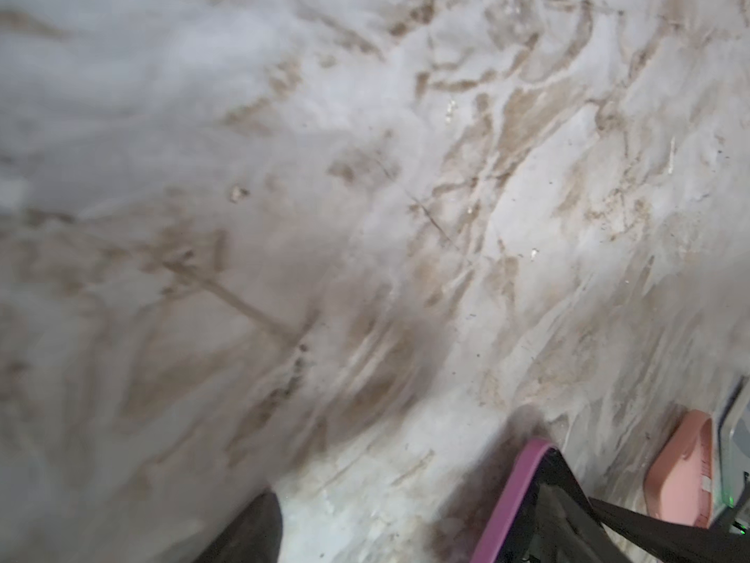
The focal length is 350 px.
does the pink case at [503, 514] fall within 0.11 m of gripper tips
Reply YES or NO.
YES
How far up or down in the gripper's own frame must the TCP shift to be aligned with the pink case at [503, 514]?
0.037 m down
